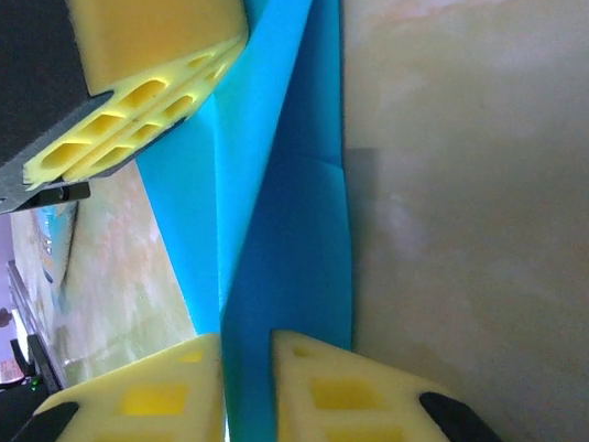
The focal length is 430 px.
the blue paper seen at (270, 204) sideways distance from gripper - 0.5cm to the right
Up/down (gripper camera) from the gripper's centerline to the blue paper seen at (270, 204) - up
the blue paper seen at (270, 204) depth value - 9.5cm
